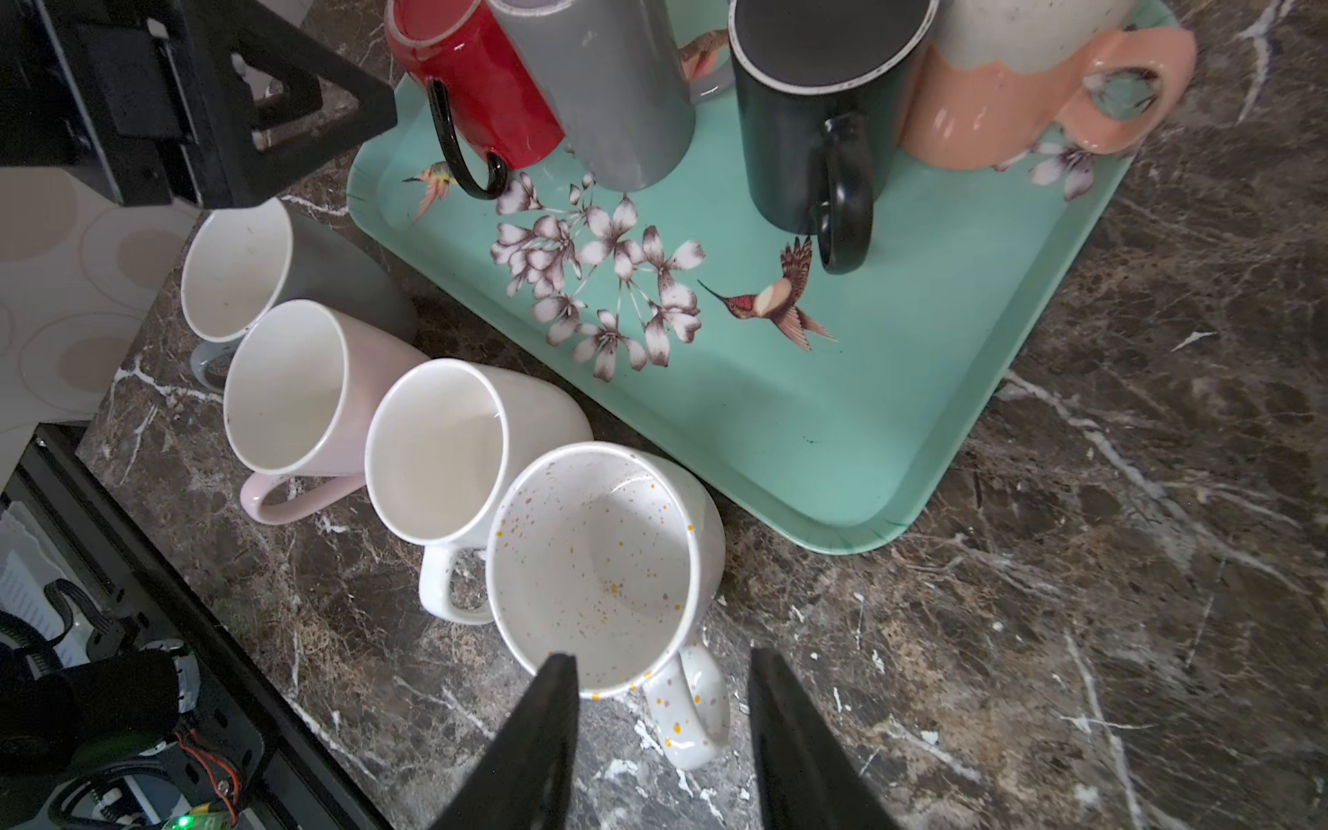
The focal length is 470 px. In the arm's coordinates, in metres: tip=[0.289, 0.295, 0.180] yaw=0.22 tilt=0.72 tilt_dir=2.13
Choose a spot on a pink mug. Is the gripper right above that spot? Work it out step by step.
Pink mug: pixel (288, 388)
Where the gripper would land: (748, 573)
Error right in the picture ≈ -0.234 m
Error up in the picture ≈ 0.094 m
Picture right, in the arm's axes = (cos(yaw), sin(yaw)) = (cos(0.22), sin(0.22)) = (0.976, 0.218)
Picture up, in the arm's axes = (-sin(yaw), cos(yaw)) = (-0.218, 0.976)
Move = error right × picture right + error up × picture up = -0.234 × (0.976, 0.218) + 0.094 × (-0.218, 0.976) = (-0.249, 0.041) m
Target = tip + move = (0.289, 0.295) + (-0.249, 0.041) = (0.040, 0.336) m
Length of the move = √((-0.249)² + 0.041²) = 0.252 m
Lined up (within 0.02 m)? 0.252 ≥ 0.02, so no
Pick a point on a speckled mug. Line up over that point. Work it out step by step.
Speckled mug: pixel (597, 568)
Where the gripper would land: (748, 573)
Error right in the picture ≈ -0.084 m
Error up in the picture ≈ 0.002 m
Picture right, in the arm's axes = (cos(yaw), sin(yaw)) = (cos(0.22), sin(0.22)) = (0.976, 0.218)
Picture up, in the arm's axes = (-sin(yaw), cos(yaw)) = (-0.218, 0.976)
Move = error right × picture right + error up × picture up = -0.084 × (0.976, 0.218) + 0.002 × (-0.218, 0.976) = (-0.082, -0.016) m
Target = tip + move = (0.289, 0.295) + (-0.082, -0.016) = (0.207, 0.279) m
Length of the move = √((-0.082)² + (-0.016)²) = 0.084 m
Lined up already (within 0.02 m)? 0.084 ≥ 0.02, so no
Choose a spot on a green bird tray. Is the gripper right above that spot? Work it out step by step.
Green bird tray: pixel (827, 402)
Where the gripper would land: (748, 573)
Error right in the picture ≈ 0.047 m
Error up in the picture ≈ 0.085 m
Picture right, in the arm's axes = (cos(yaw), sin(yaw)) = (cos(0.22), sin(0.22)) = (0.976, 0.218)
Picture up, in the arm's axes = (-sin(yaw), cos(yaw)) = (-0.218, 0.976)
Move = error right × picture right + error up × picture up = 0.047 × (0.976, 0.218) + 0.085 × (-0.218, 0.976) = (0.027, 0.093) m
Target = tip + move = (0.289, 0.295) + (0.027, 0.093) = (0.316, 0.388) m
Length of the move = √(0.027² + 0.093²) = 0.097 m
Lined up (within 0.02 m)? 0.097 ≥ 0.02, so no
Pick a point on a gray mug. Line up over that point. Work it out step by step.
Gray mug: pixel (237, 270)
Where the gripper would land: (748, 573)
Error right in the picture ≈ -0.281 m
Error up in the picture ≈ 0.164 m
Picture right, in the arm's axes = (cos(yaw), sin(yaw)) = (cos(0.22), sin(0.22)) = (0.976, 0.218)
Picture up, in the arm's axes = (-sin(yaw), cos(yaw)) = (-0.218, 0.976)
Move = error right × picture right + error up × picture up = -0.281 × (0.976, 0.218) + 0.164 × (-0.218, 0.976) = (-0.310, 0.099) m
Target = tip + move = (0.289, 0.295) + (-0.310, 0.099) = (-0.021, 0.394) m
Length of the move = √((-0.310)² + 0.099²) = 0.325 m
Lined up already (within 0.02 m)? 0.325 ≥ 0.02, so no
